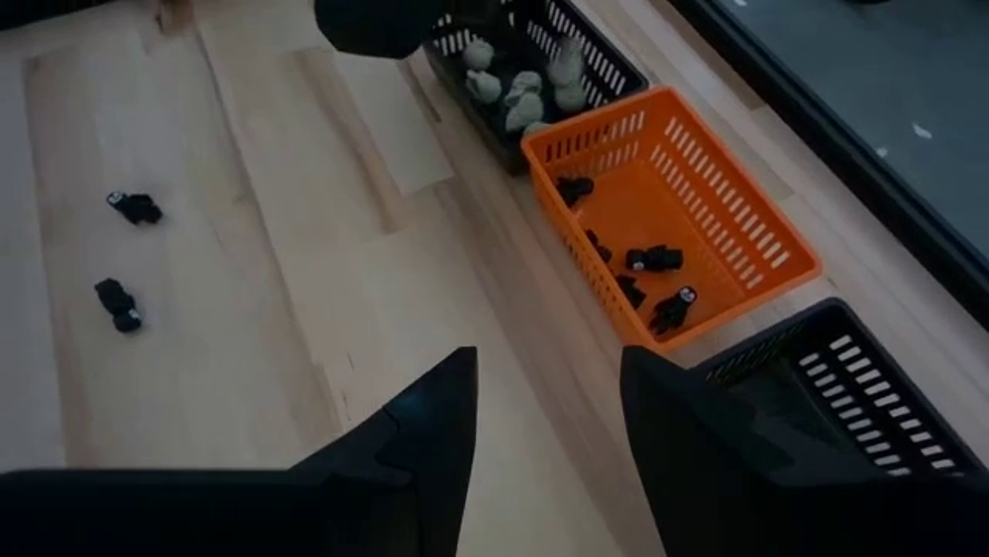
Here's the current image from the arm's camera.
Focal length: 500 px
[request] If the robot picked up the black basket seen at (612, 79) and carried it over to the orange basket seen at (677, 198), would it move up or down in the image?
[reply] Down
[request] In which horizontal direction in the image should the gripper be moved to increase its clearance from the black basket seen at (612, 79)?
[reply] Left
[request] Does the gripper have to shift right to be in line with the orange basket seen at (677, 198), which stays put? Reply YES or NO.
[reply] YES
